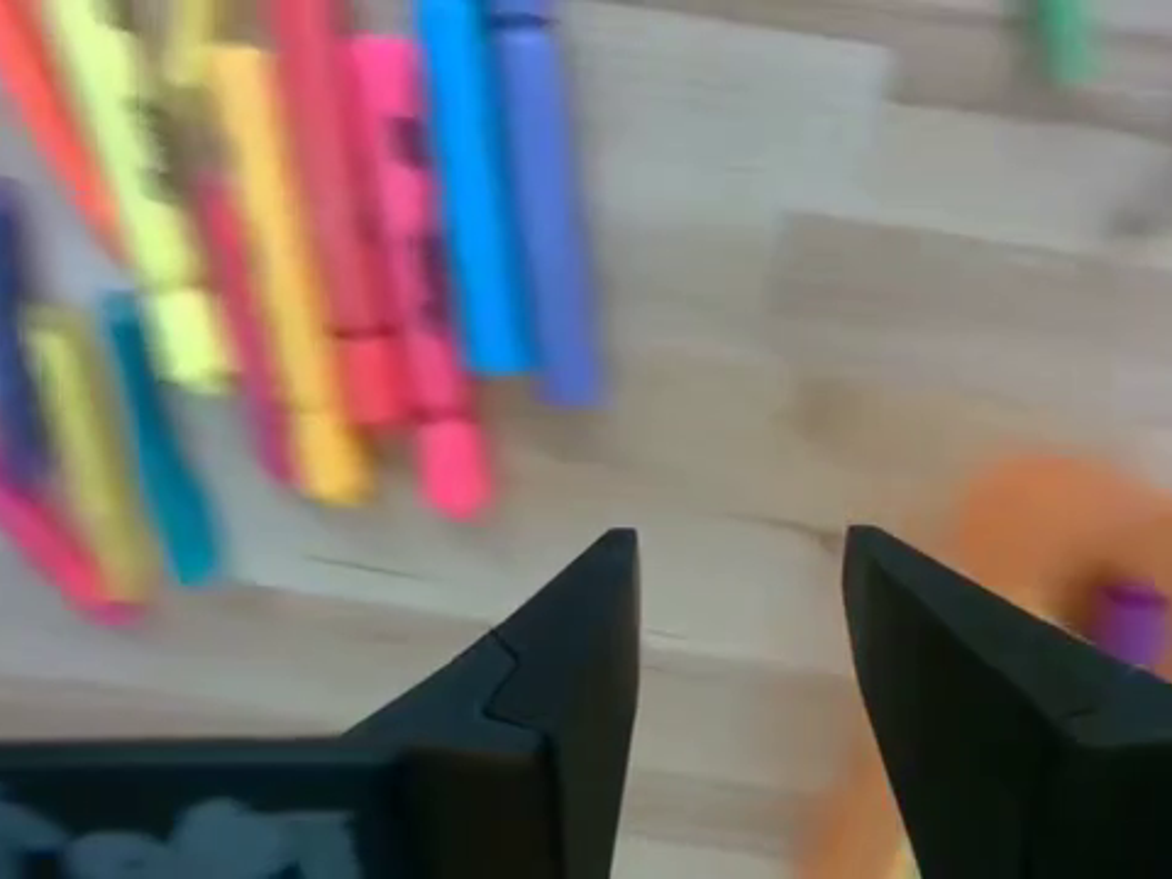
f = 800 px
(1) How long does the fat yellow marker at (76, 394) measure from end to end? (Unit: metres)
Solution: Probably 0.090 metres.
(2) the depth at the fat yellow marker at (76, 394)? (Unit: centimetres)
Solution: 22.6 centimetres or so.
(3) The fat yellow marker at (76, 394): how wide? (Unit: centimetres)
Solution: About 1.8 centimetres across.
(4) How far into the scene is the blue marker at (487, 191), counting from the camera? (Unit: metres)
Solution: Estimated at 0.199 metres.
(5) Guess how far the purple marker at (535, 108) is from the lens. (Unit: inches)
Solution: I'd estimate 7.7 inches.
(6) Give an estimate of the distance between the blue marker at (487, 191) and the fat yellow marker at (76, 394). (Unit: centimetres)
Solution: Roughly 13.6 centimetres.
